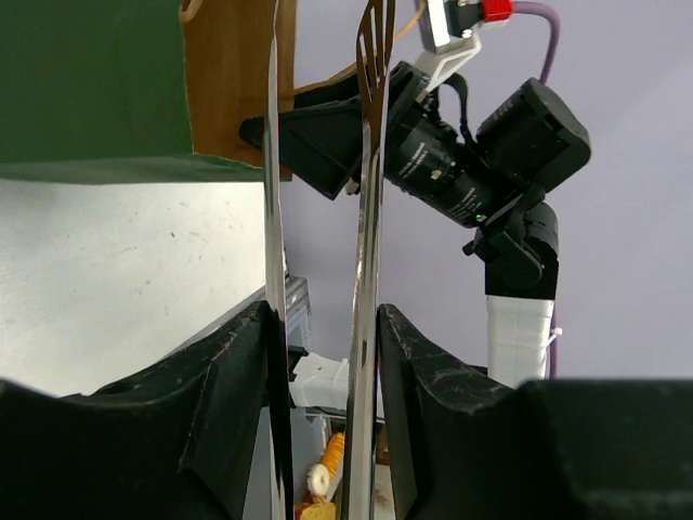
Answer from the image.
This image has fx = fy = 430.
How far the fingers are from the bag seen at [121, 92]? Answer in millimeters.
175 mm
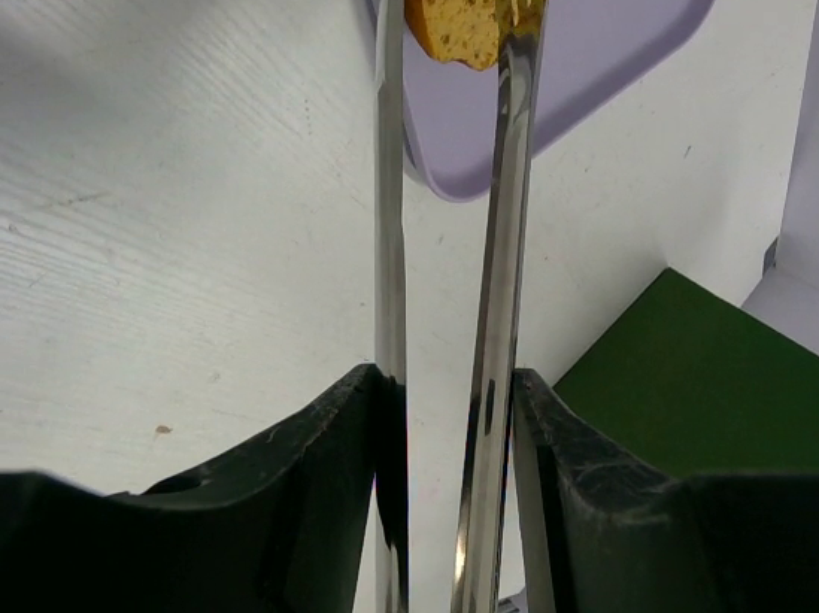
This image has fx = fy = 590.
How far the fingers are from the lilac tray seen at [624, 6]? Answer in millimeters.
244 mm
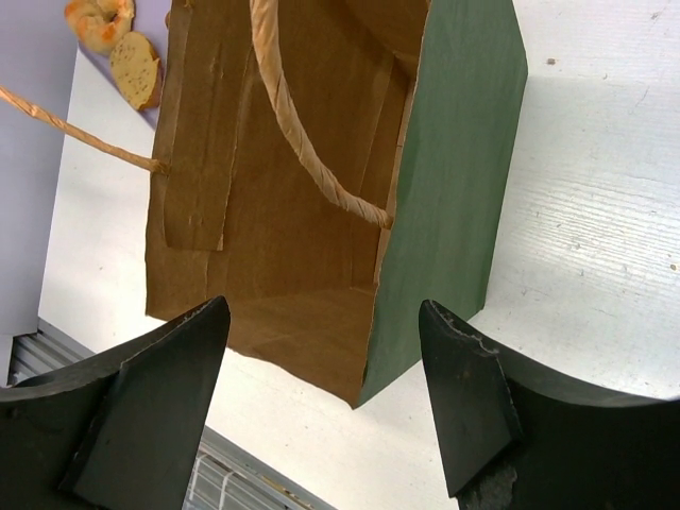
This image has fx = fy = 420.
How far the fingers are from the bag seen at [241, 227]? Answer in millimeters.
108 mm
